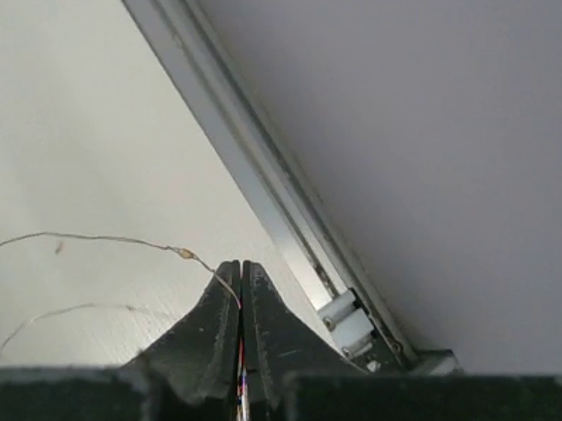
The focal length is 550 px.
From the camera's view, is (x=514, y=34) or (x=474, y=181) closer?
(x=514, y=34)

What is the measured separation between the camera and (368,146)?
439 millimetres

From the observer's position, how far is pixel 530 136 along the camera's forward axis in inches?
12.76

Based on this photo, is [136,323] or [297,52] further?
[297,52]

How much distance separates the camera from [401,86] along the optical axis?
38.3cm

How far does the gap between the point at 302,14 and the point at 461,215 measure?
193mm

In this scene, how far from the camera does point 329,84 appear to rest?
44.1cm

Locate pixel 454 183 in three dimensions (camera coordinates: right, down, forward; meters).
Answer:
(0.119, -0.019, 0.387)

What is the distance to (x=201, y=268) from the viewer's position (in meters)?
0.431

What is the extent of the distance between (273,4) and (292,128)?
0.364 feet

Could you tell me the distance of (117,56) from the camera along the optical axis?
45.4cm

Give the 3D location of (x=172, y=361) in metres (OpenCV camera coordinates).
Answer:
(-0.016, 0.022, 0.080)

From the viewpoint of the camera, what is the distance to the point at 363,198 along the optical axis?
476mm

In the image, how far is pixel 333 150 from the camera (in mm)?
478

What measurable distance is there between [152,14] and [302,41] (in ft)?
0.484

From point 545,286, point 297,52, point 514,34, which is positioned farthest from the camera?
point 297,52

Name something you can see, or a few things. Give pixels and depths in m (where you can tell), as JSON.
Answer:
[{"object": "thin light-string wire", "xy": [52, 235]}, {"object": "aluminium frame post", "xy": [211, 108], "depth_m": 0.482}]

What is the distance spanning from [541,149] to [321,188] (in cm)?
22.4
